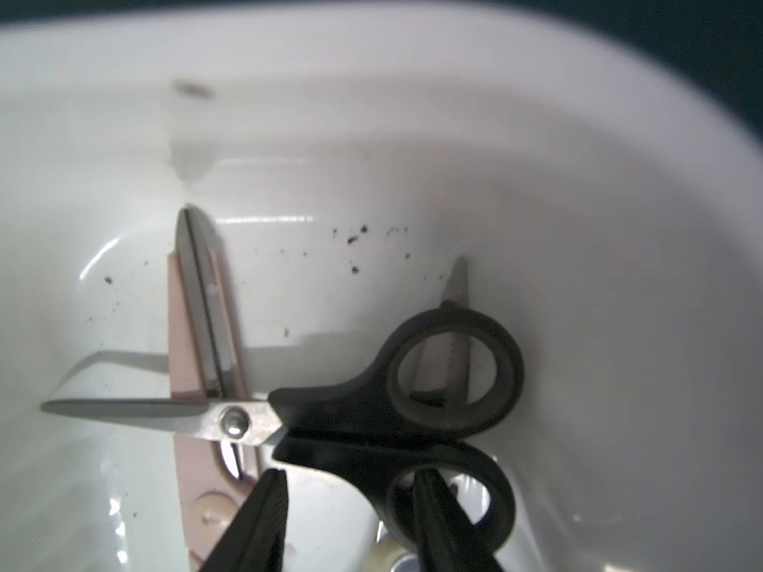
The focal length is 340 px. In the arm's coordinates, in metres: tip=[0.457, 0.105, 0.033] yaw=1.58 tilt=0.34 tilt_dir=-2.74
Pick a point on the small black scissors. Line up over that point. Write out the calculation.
Small black scissors: at (369, 417)
Spot straight below the gripper: (357, 464)
Gap right in the picture ≈ 0.004 m
Gap up in the picture ≈ 0.025 m
Picture right, in the arm's axes = (cos(yaw), sin(yaw)) = (cos(1.58), sin(1.58)) = (-0.009, 1.000)
Picture up, in the arm's axes = (-sin(yaw), cos(yaw)) = (-1.000, -0.009)
Move = gap right * picture right + gap up * picture up = 0.004 * (-0.009, 1.000) + 0.025 * (-1.000, -0.009) = (-0.025, 0.004) m
New position = tip + move = (0.457, 0.105) + (-0.025, 0.004) = (0.432, 0.109) m
Distance to move = sqrt((-0.025)^2 + 0.004^2) = 0.025 m
Lined up already (within 0.02 m)? 0.025 >= 0.02, so no
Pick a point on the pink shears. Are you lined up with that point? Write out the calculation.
Pink shears: at (180, 337)
Spot straight below the gripper: (357, 464)
Gap right in the picture ≈ -0.050 m
Gap up in the picture ≈ 0.039 m
Picture right, in the arm's axes = (cos(yaw), sin(yaw)) = (cos(1.58), sin(1.58)) = (-0.009, 1.000)
Picture up, in the arm's axes = (-sin(yaw), cos(yaw)) = (-1.000, -0.009)
Move = gap right * picture right + gap up * picture up = -0.050 * (-0.009, 1.000) + 0.039 * (-1.000, -0.009) = (-0.039, -0.050) m
New position = tip + move = (0.457, 0.105) + (-0.039, -0.050) = (0.418, 0.055) m
Distance to move = sqrt((-0.039)^2 + (-0.050)^2) = 0.063 m
Lined up (within 0.02 m)? 0.063 >= 0.02, so no
